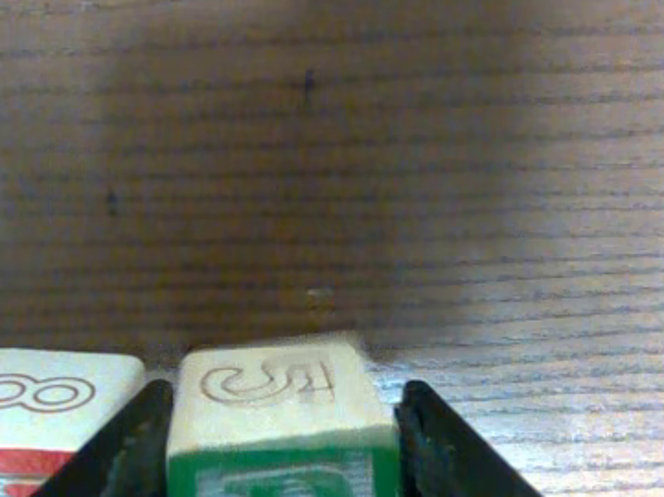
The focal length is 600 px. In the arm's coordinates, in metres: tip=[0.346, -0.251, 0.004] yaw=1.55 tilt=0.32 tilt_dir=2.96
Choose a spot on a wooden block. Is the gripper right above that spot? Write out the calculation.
Wooden block: pixel (282, 453)
Where the gripper would land: (274, 416)
Offset right in the picture ≈ 0.000 m
Offset up in the picture ≈ 0.007 m (measured in the arm's xy plane; from this camera angle, the point appears below the landing spot)
Picture right, in the arm's axes = (cos(yaw), sin(yaw)) = (cos(1.55), sin(1.55)) = (0.021, 1.000)
Picture up, in the arm's axes = (-sin(yaw), cos(yaw)) = (-1.000, 0.021)
Move = offset right × picture right + offset up × picture up = 0.000 × (0.021, 1.000) + 0.007 × (-1.000, 0.021) = (-0.007, 0.000) m
New position = tip + move = (0.346, -0.251) + (-0.007, 0.000) = (0.339, -0.251) m
Distance to move = √((-0.007)² + 0.000²) = 0.007 m
Lined up (within 0.02 m)? 0.007 < 0.02, so yes
